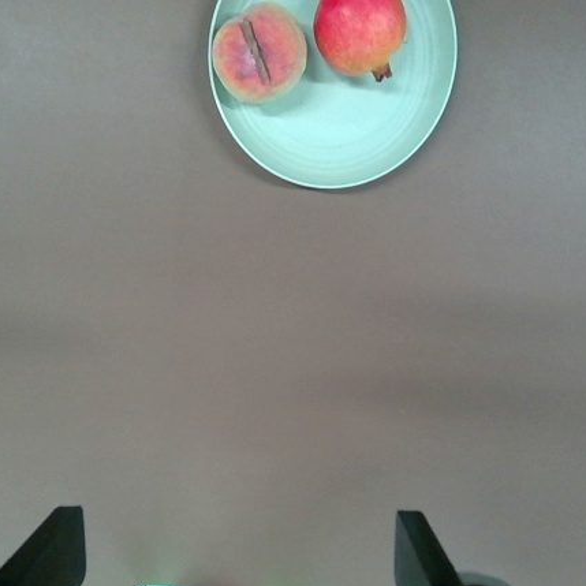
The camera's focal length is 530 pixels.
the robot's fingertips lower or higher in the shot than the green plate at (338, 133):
Lower.
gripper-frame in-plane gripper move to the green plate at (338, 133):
Right by 3 inches, up by 8 inches.
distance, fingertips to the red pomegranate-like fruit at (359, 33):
17 inches.
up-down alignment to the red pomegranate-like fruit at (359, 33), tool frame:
Up by 11 inches.
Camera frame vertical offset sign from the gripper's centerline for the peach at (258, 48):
Up.
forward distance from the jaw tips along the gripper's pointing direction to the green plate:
15 inches.
